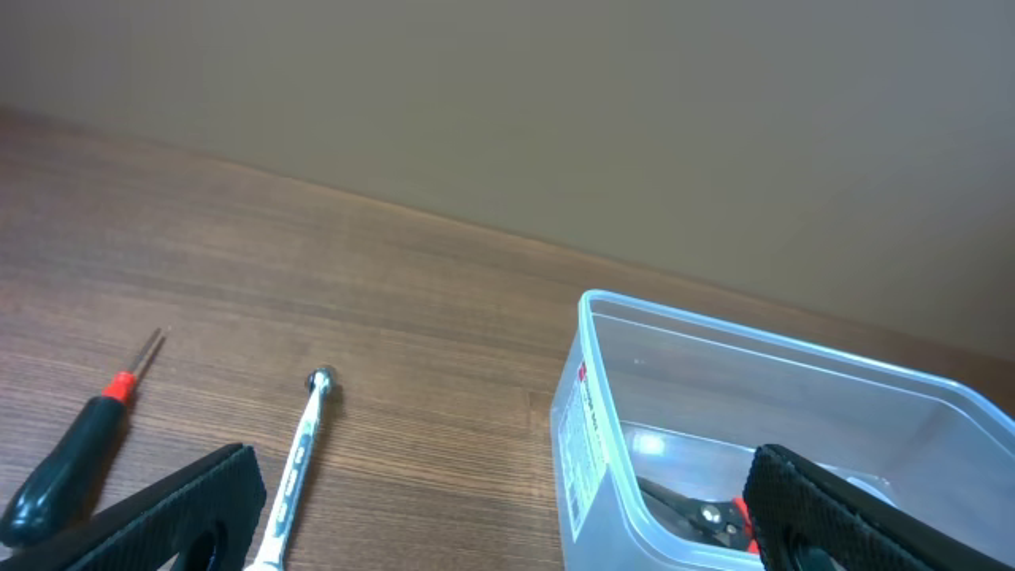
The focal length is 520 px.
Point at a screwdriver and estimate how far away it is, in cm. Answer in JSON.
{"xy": [54, 492], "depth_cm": 21.8}
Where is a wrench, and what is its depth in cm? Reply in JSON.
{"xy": [322, 378], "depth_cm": 31.3}
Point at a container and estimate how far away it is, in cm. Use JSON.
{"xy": [689, 387], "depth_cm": 37.3}
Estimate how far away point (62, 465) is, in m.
0.229
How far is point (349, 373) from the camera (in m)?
0.349
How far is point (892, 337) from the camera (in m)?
0.701
